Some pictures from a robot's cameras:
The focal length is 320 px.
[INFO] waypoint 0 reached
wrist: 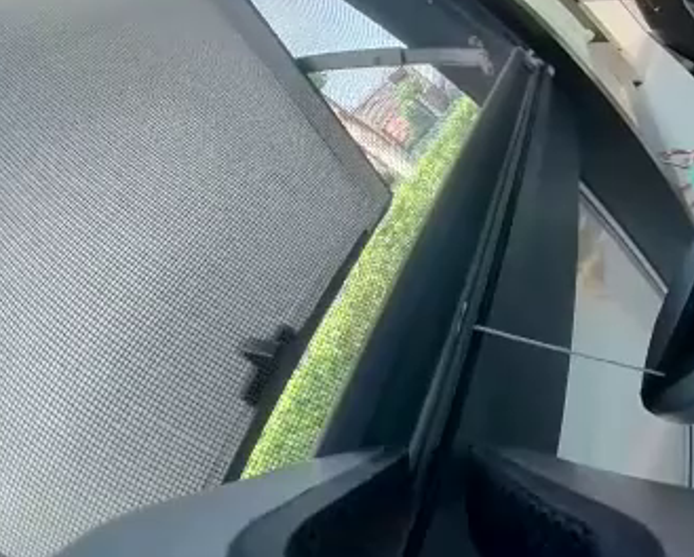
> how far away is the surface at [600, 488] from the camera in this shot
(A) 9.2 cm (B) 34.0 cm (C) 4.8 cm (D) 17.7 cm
(C) 4.8 cm
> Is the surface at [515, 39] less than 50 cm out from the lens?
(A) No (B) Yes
(B) Yes
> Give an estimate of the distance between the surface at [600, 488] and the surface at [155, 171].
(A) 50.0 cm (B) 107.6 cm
(A) 50.0 cm
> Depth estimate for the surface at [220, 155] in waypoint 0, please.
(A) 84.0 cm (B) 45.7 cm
(B) 45.7 cm
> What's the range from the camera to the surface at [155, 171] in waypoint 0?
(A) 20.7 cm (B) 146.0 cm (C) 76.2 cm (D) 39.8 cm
(D) 39.8 cm
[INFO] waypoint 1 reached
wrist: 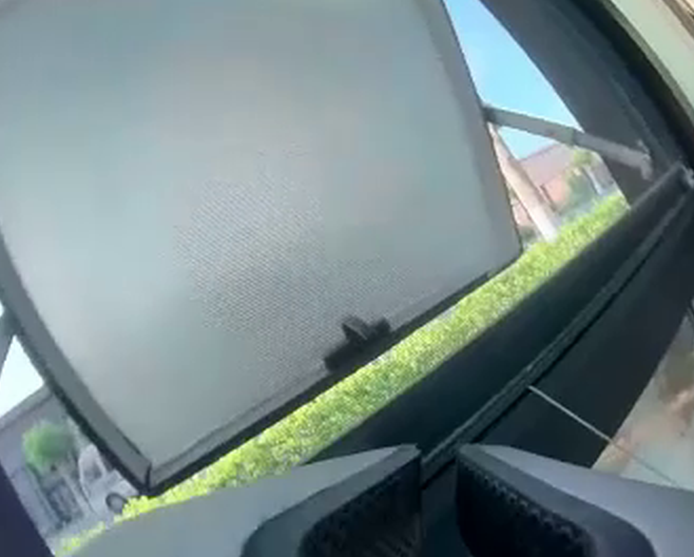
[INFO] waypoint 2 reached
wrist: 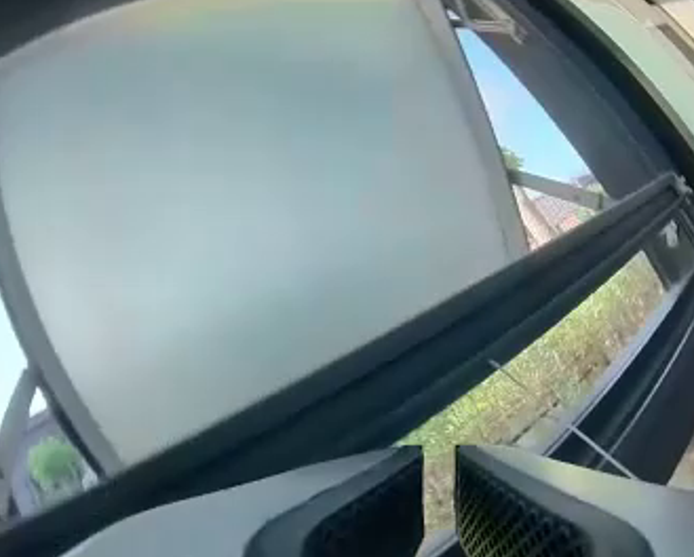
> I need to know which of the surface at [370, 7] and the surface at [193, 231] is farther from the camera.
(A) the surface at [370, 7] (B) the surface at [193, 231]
(A) the surface at [370, 7]
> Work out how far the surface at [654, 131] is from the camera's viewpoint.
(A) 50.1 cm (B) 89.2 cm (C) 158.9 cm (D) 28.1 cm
(D) 28.1 cm
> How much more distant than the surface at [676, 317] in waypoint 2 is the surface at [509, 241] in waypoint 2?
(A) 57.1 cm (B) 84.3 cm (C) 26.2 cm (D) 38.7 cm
(D) 38.7 cm
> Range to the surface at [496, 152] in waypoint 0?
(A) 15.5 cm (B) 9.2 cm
(A) 15.5 cm
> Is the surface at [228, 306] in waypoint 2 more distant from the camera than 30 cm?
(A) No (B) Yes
(B) Yes
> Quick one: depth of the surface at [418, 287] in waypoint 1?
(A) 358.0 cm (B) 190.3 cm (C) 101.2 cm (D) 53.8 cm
(D) 53.8 cm
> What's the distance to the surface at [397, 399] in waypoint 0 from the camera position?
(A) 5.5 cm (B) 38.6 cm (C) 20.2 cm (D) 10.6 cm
(D) 10.6 cm
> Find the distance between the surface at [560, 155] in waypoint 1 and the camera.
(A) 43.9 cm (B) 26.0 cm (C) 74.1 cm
(A) 43.9 cm
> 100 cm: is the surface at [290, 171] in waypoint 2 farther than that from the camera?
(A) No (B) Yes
(A) No
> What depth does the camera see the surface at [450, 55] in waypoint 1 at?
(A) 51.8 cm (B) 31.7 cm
(A) 51.8 cm
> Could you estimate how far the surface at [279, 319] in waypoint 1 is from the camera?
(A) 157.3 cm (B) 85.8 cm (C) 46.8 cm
(C) 46.8 cm
